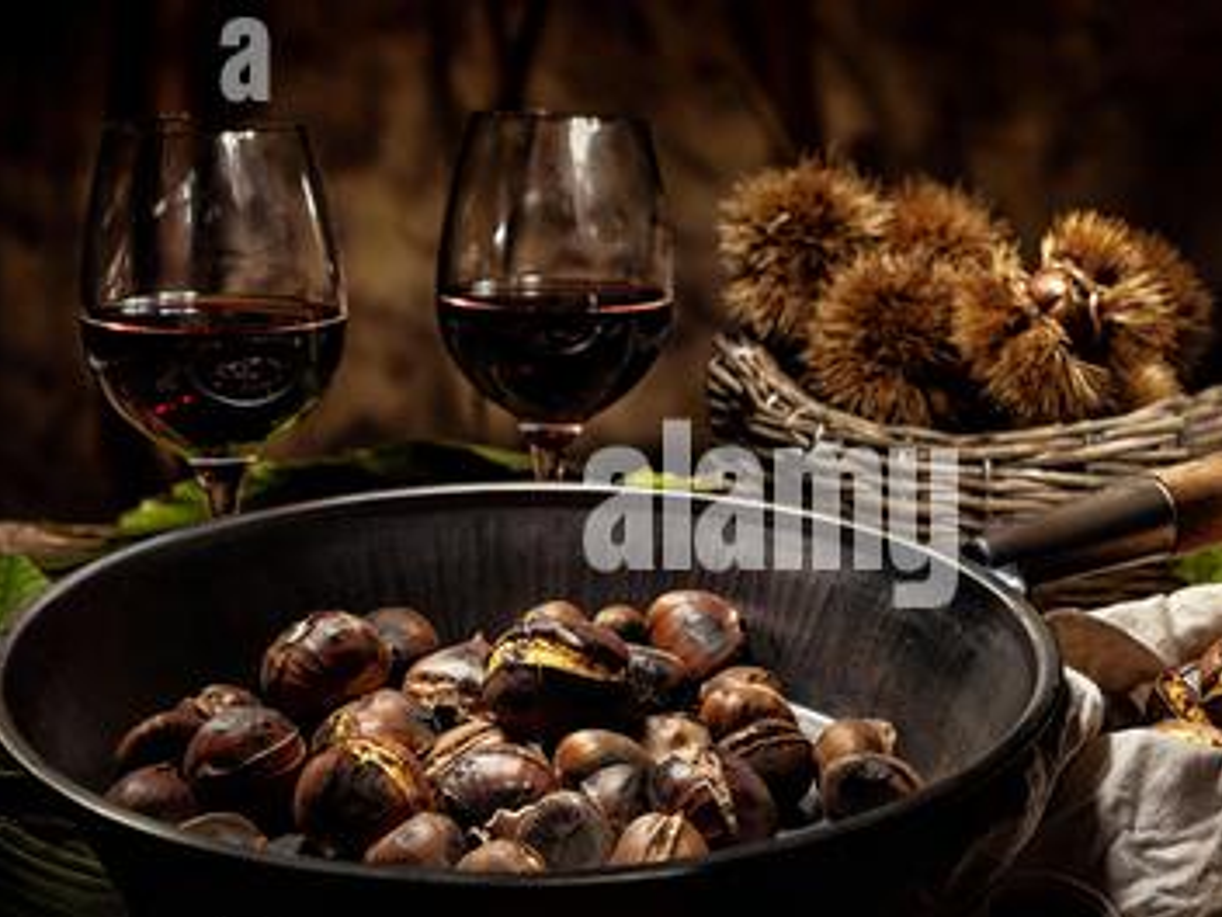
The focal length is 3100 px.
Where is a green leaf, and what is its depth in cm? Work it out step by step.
Location: (331, 481)
Endpoints: (119, 519), (522, 453)
Size in pixels = √((522 − 119)² + (519 − 453)²) = 408 px
Actual size ≈ 15.3 cm
Depth = focal length × actual size ÷ size in pixels = 3100 × 15.3 ÷ 408 = 116.2 cm
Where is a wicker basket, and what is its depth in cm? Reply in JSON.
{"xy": [1011, 456], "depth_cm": 107.8}
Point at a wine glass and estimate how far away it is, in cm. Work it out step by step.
Location: (210, 290)
Endpoints: (199, 123), (227, 512)
Size in pixels = √((227 − 199)² + (512 − 123)²) = 390 px
Actual size ≈ 11.7 cm
Depth = focal length × actual size ÷ size in pixels = 3100 × 11.7 ÷ 390 = 93.0 cm
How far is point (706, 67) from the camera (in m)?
1.340
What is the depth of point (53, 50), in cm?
130.7
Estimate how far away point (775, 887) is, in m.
0.728
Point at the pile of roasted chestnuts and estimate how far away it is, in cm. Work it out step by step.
Location: (505, 745)
Endpoints: (116, 752), (893, 738)
Size in pixels = √((893 − 116)² + (752 − 738)²) = 777 px
Actual size ≈ 20.8 cm
Depth = focal length × actual size ÷ size in pixels = 3100 × 20.8 ÷ 777 = 83.0 cm
